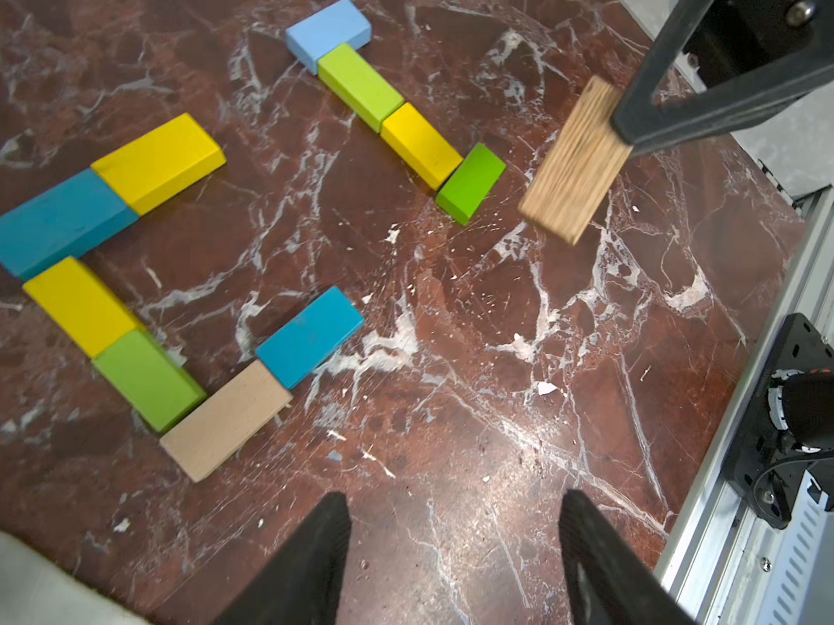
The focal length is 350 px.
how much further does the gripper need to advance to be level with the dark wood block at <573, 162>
9.5 centimetres.
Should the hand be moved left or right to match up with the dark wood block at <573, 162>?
Right.
